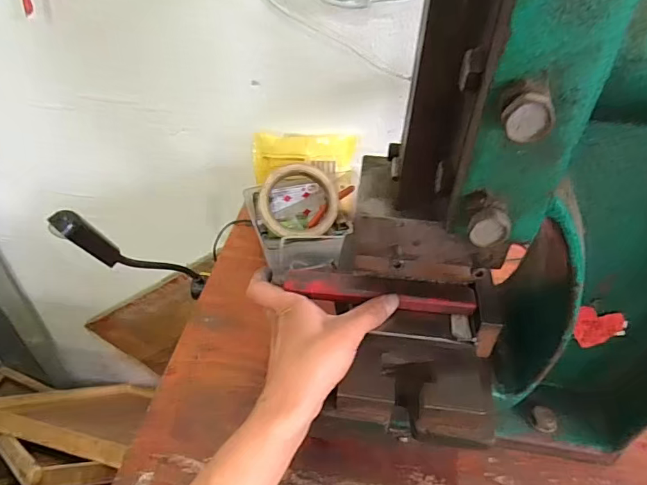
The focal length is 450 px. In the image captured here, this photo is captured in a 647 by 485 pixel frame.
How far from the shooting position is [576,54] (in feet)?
0.56

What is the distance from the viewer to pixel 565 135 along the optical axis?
0.624ft

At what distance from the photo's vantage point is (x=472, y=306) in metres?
0.35

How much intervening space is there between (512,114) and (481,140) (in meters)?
0.03

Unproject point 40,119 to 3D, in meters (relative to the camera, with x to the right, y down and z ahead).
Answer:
(-0.471, -0.203, 0.759)

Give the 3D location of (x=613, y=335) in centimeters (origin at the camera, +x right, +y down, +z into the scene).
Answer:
(23.3, 7.5, 36.3)

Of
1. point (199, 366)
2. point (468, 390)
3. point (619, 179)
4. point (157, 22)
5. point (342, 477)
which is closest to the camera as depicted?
point (619, 179)

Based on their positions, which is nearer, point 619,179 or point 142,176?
point 619,179

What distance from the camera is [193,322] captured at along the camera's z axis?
491 mm

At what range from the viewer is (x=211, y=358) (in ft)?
1.48

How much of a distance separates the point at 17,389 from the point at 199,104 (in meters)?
0.82

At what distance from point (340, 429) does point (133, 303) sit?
60.8cm

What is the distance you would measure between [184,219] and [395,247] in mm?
548

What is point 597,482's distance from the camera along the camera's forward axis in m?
0.37

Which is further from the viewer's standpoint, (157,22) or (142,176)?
(142,176)

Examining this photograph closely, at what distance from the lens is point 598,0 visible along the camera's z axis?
0.523 ft

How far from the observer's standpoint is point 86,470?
2.017 feet

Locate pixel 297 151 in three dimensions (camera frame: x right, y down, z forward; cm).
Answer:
(-3.5, -12.2, 61.7)

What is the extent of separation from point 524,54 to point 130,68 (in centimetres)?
57.8

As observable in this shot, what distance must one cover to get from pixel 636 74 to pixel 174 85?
55.1cm

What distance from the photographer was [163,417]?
408 mm

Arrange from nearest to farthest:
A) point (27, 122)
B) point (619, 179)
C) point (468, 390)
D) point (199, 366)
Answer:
point (619, 179), point (468, 390), point (199, 366), point (27, 122)
